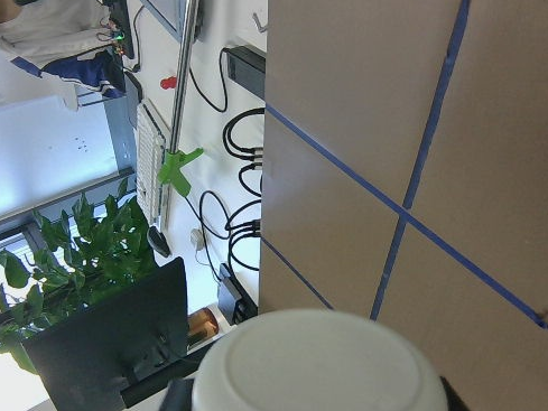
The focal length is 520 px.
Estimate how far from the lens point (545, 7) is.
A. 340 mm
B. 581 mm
A
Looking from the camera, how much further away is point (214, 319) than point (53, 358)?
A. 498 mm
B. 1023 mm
A
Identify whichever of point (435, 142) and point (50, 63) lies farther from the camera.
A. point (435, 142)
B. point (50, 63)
B
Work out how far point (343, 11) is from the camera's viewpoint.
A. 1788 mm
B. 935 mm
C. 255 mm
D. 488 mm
D
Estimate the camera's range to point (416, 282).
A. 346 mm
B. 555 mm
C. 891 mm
B
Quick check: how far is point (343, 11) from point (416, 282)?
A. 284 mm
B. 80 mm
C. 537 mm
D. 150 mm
A
